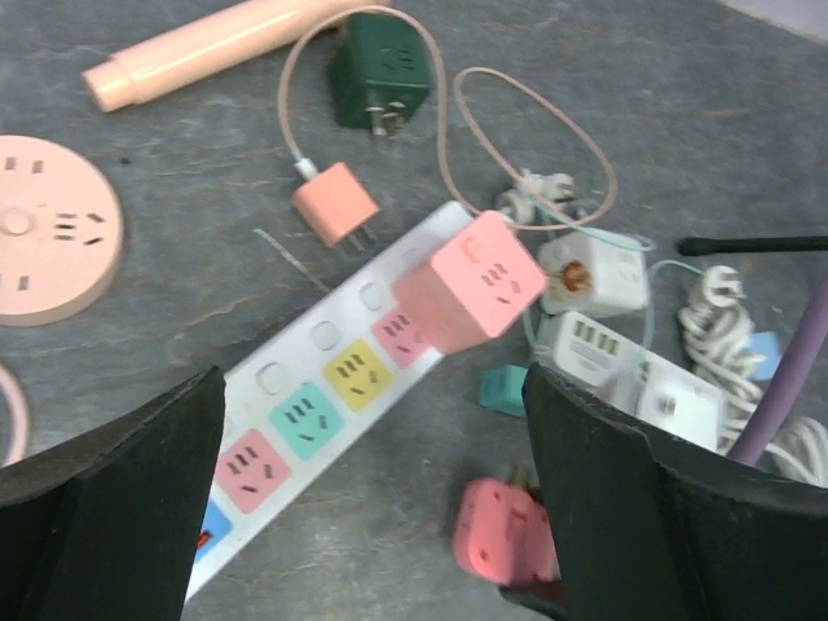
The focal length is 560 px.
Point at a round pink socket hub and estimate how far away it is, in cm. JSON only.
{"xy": [9, 216], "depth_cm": 29.0}
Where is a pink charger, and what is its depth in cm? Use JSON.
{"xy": [505, 549], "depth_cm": 32.9}
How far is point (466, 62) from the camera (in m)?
0.48
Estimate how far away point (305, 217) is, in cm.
37.7
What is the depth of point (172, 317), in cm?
33.9
